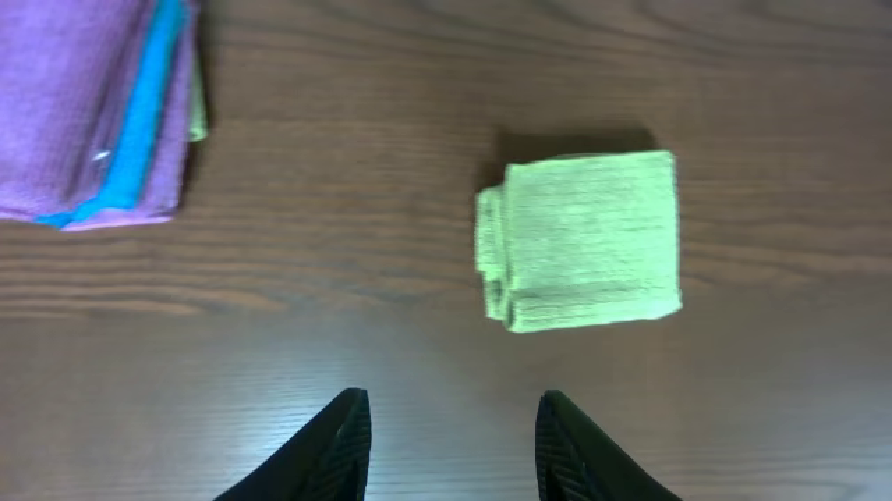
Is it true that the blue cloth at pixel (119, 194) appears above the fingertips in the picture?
Yes.

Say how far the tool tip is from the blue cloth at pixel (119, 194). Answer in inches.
10.8 in.

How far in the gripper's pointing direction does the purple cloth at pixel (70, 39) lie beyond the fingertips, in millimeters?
178 mm.

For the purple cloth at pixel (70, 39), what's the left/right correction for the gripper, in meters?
Left by 0.191 m.

